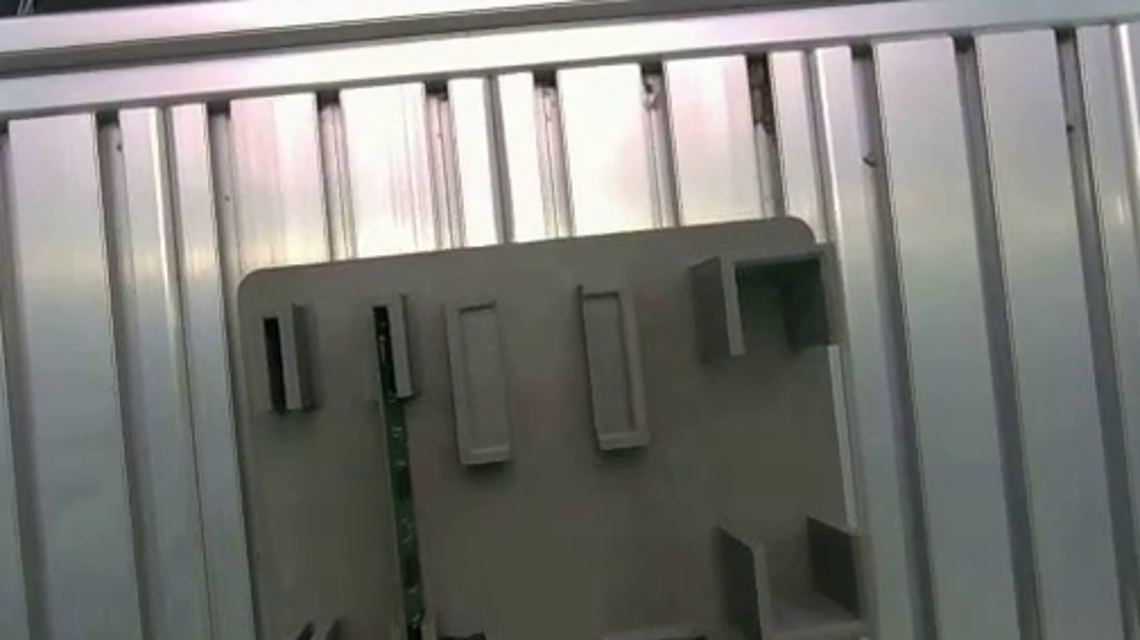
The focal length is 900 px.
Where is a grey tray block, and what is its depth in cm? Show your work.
Pixel: (566, 543)
Edge pixels: (259, 577), (842, 521)
Apparent size = √((842 - 259)² + (577 - 521)²) = 586 px
Physical size ≈ 20.7 cm
Depth = focal length × physical size / apparent size = 900 × 20.7 / 586 = 31.8 cm
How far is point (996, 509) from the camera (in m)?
0.33
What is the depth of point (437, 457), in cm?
31.5
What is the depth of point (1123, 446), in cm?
33.3
